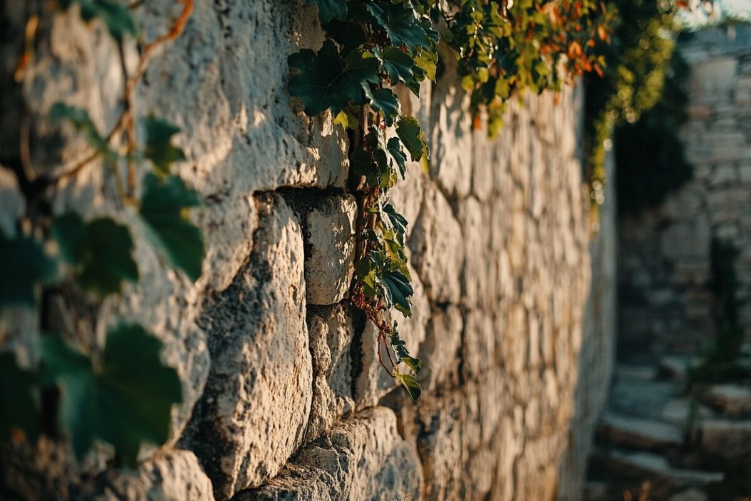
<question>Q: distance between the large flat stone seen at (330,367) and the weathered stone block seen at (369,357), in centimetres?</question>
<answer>10.2 centimetres.</answer>
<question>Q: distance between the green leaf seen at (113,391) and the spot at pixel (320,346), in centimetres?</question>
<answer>38.4 centimetres.</answer>
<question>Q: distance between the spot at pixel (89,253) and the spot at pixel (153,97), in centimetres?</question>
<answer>16.4 centimetres.</answer>
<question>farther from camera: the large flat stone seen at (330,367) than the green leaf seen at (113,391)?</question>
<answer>Yep.</answer>
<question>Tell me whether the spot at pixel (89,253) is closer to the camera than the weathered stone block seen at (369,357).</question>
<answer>Yep.</answer>
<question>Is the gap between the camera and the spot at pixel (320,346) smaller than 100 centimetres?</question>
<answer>Nope.</answer>
